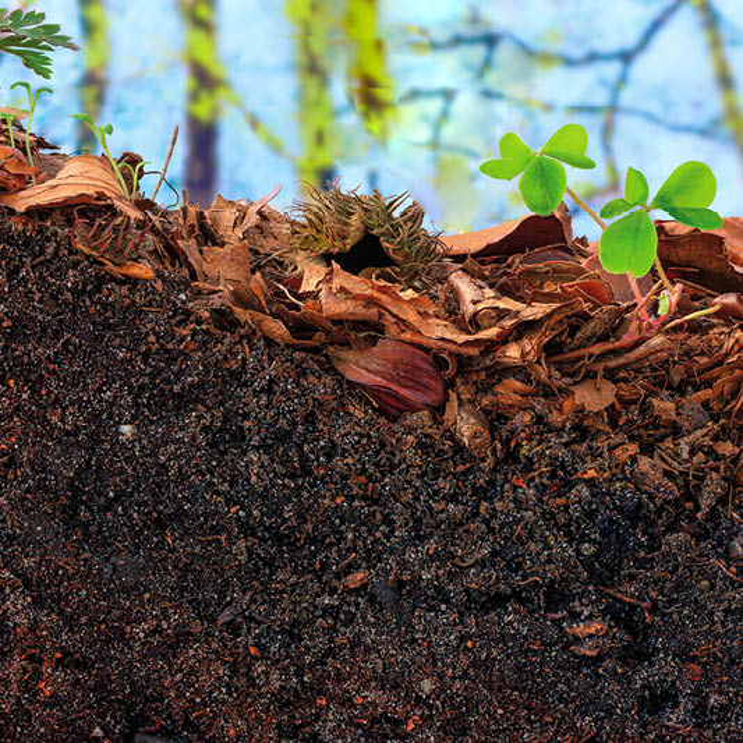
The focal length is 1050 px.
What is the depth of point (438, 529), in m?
0.142
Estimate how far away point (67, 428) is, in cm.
14.4
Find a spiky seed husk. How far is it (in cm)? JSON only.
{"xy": [363, 219], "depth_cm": 15.1}
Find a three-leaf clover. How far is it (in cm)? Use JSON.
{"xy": [639, 225], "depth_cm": 13.4}
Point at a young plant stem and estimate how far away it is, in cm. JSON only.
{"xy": [602, 227], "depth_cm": 14.4}
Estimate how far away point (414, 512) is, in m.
0.142
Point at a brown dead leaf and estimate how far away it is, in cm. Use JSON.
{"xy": [513, 236], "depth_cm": 17.3}
